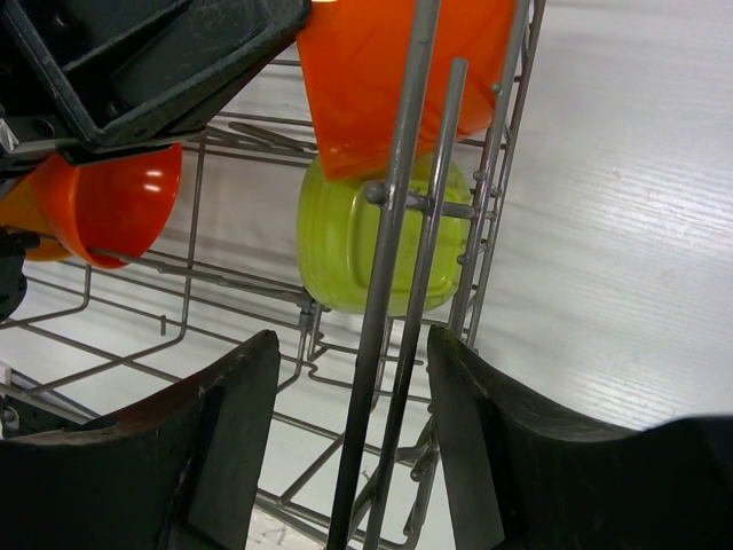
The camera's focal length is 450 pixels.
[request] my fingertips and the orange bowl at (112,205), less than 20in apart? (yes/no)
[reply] yes
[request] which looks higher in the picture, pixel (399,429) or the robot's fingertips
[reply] the robot's fingertips
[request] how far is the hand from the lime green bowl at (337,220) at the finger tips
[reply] 3.4in
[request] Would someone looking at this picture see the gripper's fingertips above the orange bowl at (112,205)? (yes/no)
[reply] no
